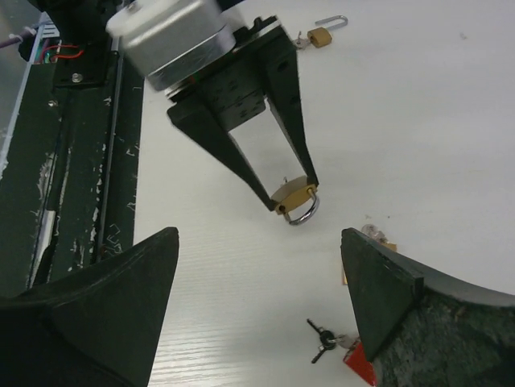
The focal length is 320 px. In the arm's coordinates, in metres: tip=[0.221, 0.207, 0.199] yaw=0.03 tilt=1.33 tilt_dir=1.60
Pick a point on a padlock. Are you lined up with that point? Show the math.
Padlock: at (319, 36)
Spot straight below the gripper: (258, 299)
Gap right in the image ≈ 0.088 m
Gap up in the image ≈ 0.379 m
Image right, in the arm's axes = (cos(yaw), sin(yaw)) = (cos(0.03), sin(0.03)) = (1.000, 0.030)
Image up, in the arm's axes = (-sin(yaw), cos(yaw)) = (-0.030, 1.000)
Move = gap right × image right + gap up × image up = 0.088 × (1.000, 0.030) + 0.379 × (-0.030, 1.000) = (0.077, 0.382) m
Goal = tip + move = (0.221, 0.207) + (0.077, 0.382) = (0.298, 0.589) m
Length of the move = √(0.077² + 0.382²) = 0.390 m
Lined up (within 0.02 m)? 0.390 ≥ 0.02, so no
